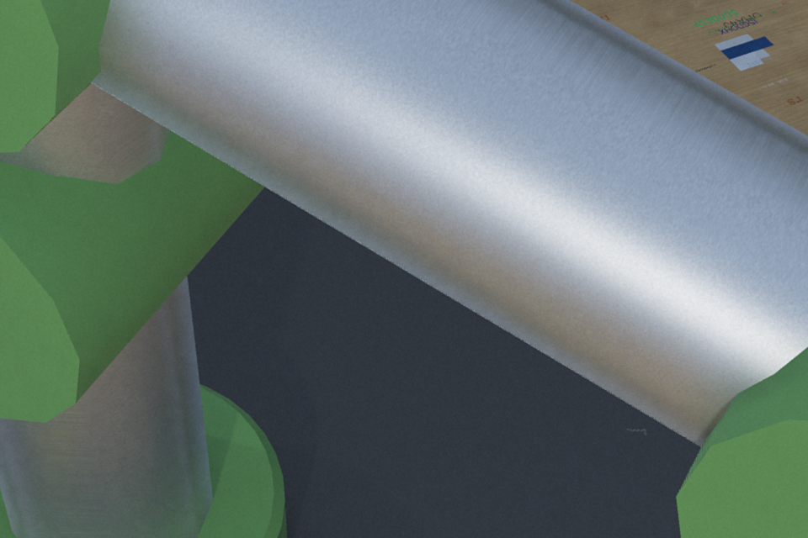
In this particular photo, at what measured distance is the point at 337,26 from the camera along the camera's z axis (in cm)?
35.0

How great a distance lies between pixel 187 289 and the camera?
0.514 metres

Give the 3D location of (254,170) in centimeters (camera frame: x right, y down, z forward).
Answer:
(-3.5, -2.3, 37.6)

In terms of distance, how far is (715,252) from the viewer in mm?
341

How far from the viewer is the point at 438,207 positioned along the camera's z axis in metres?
0.354

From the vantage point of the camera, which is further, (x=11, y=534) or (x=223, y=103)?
(x=11, y=534)

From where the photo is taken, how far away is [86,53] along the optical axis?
364mm

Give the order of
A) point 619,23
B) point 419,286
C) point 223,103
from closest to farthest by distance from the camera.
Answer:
point 223,103, point 419,286, point 619,23

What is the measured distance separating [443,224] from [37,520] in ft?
0.854

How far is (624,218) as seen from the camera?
344 millimetres

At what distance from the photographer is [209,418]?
0.627m

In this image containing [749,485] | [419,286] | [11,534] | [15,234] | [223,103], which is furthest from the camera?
[419,286]

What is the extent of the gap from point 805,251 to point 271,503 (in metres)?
0.306

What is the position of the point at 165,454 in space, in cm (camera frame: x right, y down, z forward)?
(-8.0, 6.3, 54.1)

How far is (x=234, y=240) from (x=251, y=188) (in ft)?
0.803

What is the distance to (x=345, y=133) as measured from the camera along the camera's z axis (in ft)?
1.161

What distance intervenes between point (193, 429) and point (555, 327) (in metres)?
0.226

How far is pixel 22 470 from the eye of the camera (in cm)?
53.5

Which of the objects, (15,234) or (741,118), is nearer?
(741,118)

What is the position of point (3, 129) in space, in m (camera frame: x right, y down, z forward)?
(-0.095, -0.033, 0.380)

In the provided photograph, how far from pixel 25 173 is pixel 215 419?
220 millimetres

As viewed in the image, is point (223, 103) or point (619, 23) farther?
point (619, 23)

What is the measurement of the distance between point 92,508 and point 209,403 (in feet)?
0.324
